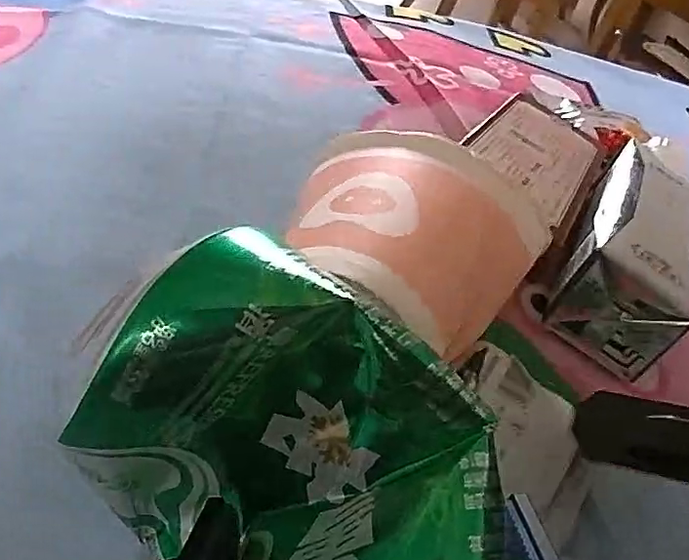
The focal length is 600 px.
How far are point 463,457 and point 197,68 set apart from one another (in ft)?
0.896

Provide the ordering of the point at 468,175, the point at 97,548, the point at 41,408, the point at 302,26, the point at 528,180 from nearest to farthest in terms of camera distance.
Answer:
1. the point at 97,548
2. the point at 41,408
3. the point at 468,175
4. the point at 528,180
5. the point at 302,26

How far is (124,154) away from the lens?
0.789 feet

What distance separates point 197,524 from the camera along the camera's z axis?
0.087 meters

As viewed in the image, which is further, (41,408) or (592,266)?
(592,266)

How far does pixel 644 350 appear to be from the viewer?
209mm

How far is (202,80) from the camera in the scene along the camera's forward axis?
29.7 cm

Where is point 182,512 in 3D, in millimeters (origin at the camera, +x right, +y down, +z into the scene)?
(-28, 38, 93)

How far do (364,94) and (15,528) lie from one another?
0.272 meters

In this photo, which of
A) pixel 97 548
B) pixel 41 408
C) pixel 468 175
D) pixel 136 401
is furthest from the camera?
pixel 468 175

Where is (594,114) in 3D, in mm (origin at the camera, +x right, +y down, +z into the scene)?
(158, -111, 355)

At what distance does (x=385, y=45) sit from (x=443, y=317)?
27.3 centimetres

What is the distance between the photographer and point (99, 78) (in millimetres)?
279

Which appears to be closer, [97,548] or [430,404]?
[430,404]

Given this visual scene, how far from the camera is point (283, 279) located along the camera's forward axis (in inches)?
3.76

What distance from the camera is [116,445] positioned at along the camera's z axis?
8.9 centimetres

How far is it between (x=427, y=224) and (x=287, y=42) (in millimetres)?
227

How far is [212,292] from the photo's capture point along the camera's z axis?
0.092 m

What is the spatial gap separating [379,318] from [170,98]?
0.734 ft

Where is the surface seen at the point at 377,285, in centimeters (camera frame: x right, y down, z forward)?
(0.9, 0.1, 15.7)

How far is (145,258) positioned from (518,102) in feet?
0.700

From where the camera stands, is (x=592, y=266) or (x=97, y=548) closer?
(x=97, y=548)

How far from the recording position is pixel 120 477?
91 millimetres
